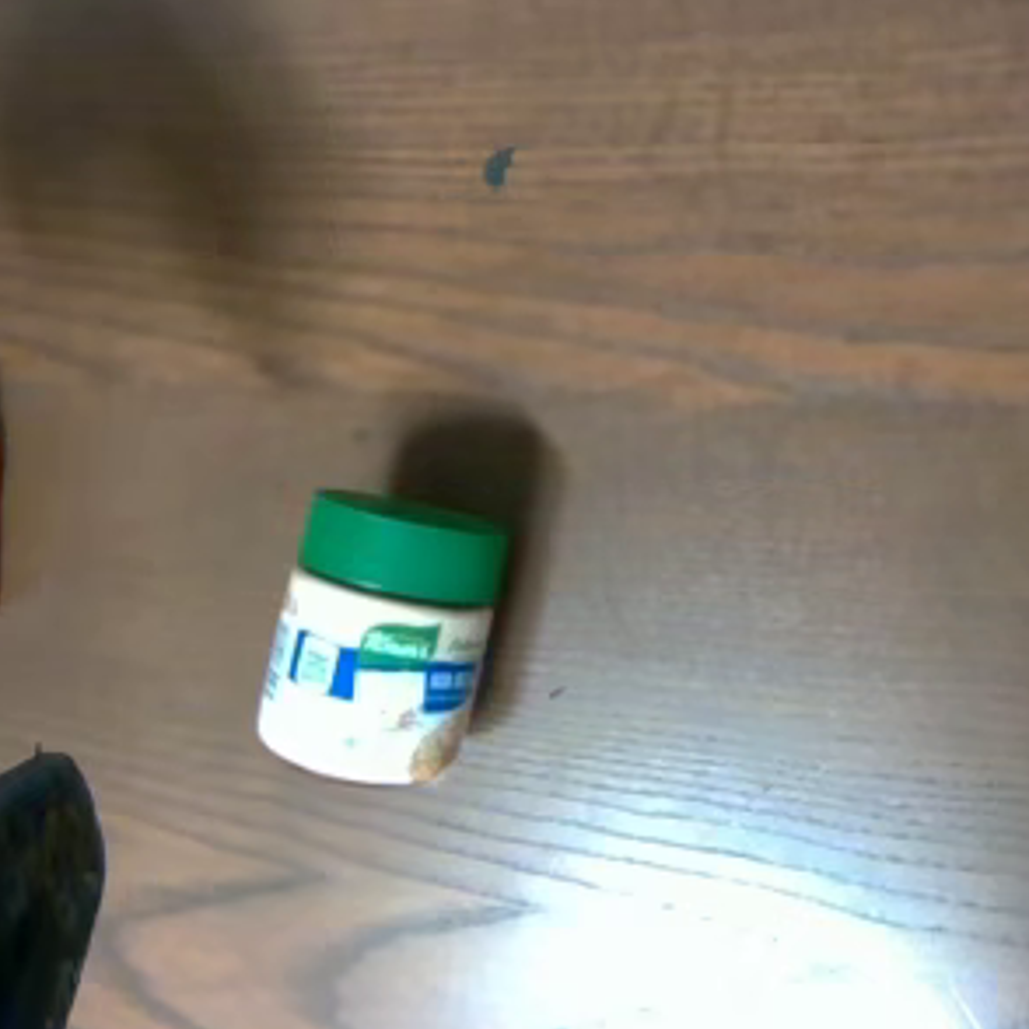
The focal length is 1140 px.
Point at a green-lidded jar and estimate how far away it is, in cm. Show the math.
Pixel: (400, 561)
Opposite edges: (280, 616), (477, 665)
Apparent size = √((477 - 280)² + (665 - 616)²) = 203 px
Physical size ≈ 6.3 cm
Distance = focal length × physical size / apparent size = 1140 × 6.3 / 203 = 35.4 cm
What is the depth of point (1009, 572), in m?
0.36
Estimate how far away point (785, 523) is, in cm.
37.9
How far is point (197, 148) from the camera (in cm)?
45.5
